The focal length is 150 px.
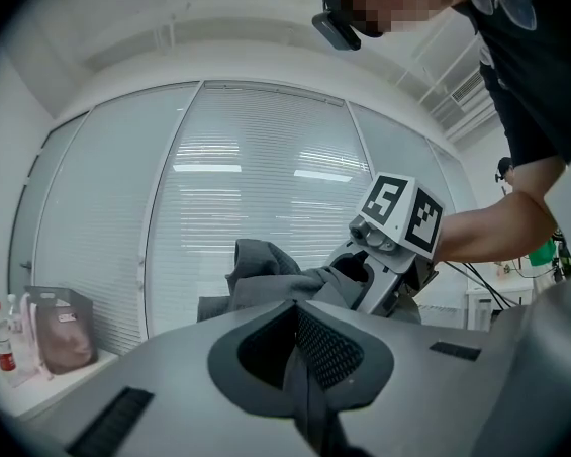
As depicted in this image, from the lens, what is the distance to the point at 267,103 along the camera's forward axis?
2.618 feet

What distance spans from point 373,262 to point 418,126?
7.144ft

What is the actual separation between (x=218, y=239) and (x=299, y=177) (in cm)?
45.1

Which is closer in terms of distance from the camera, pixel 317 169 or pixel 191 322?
pixel 191 322

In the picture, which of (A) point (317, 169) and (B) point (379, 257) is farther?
(A) point (317, 169)

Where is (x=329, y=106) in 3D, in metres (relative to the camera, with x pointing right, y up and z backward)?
(0.313, 0.889, -0.900)

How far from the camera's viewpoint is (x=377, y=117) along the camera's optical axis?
100.1 cm

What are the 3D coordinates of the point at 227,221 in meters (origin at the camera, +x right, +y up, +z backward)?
(-0.230, 0.026, -0.591)

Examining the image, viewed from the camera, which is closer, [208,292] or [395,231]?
[395,231]

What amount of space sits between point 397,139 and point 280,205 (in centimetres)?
121.6

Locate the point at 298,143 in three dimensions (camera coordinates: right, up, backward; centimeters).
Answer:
(6.7, 46.1, -75.1)

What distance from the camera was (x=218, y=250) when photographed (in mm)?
560

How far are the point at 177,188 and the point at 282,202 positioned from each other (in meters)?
0.465

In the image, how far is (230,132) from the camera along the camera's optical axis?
0.695 metres

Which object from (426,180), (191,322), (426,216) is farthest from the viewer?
(426,180)

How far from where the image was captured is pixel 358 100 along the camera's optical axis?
3.319 ft

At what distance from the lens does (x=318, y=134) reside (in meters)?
0.795

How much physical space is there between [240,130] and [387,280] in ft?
2.882

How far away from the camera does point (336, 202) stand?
27.61 inches

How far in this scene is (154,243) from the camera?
1.662 ft

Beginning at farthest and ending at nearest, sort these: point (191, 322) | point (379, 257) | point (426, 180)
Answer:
point (426, 180)
point (191, 322)
point (379, 257)

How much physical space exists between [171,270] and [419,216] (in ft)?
2.317

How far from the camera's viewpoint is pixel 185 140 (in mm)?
634
